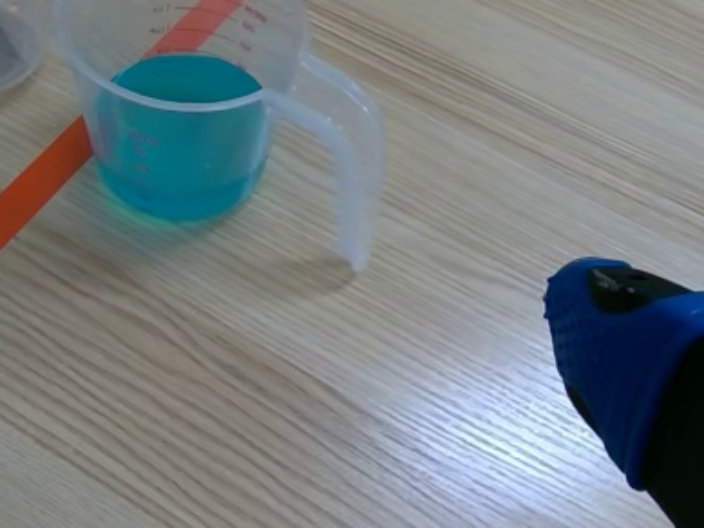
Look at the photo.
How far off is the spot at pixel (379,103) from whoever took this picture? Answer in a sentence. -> The depth is 37.0 cm.
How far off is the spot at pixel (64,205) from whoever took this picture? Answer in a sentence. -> The depth is 31.7 cm.
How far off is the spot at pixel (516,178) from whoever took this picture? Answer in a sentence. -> The depth is 36.0 cm.
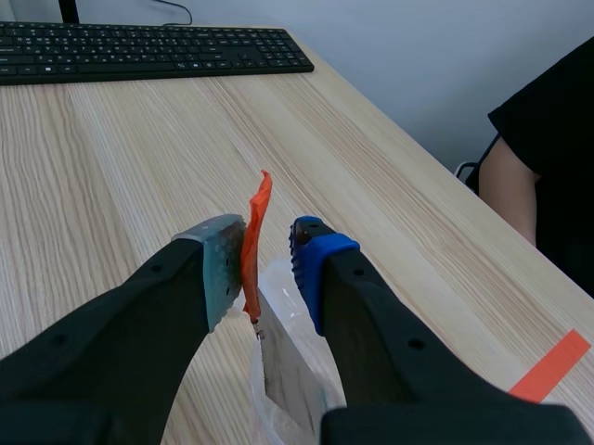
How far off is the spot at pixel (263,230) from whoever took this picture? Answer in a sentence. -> The depth is 34.3 cm.
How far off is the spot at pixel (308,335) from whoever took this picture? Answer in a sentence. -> The depth is 28.3 cm.
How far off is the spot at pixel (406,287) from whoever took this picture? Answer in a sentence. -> The depth is 33.9 cm.
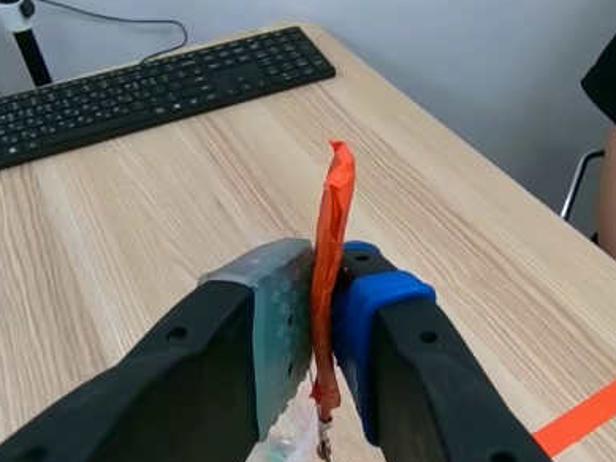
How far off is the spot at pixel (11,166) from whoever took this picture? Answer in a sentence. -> The depth is 66.7 cm.
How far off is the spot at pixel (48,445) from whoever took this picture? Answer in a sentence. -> The depth is 6.7 cm.
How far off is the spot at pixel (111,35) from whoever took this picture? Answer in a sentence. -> The depth is 96.5 cm.
